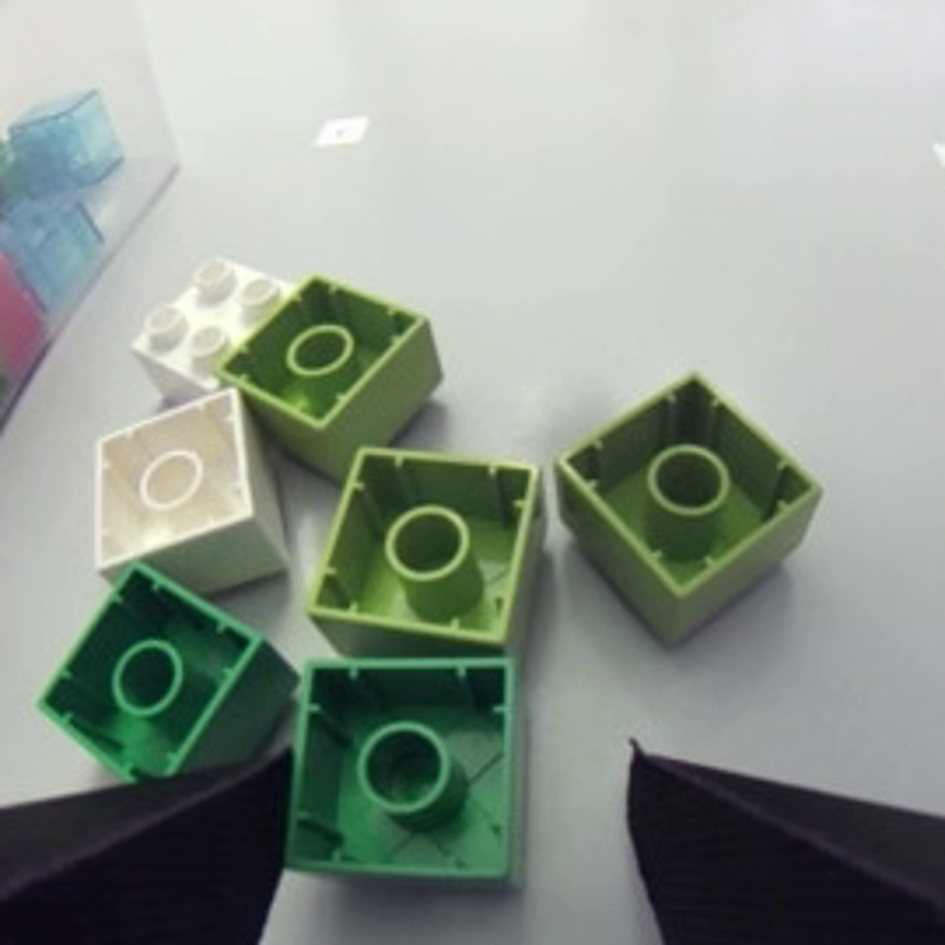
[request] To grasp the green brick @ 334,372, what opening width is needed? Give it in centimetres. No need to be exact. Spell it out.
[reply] Four centimetres.
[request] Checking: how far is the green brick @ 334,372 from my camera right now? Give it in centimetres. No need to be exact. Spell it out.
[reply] Fifteen centimetres.
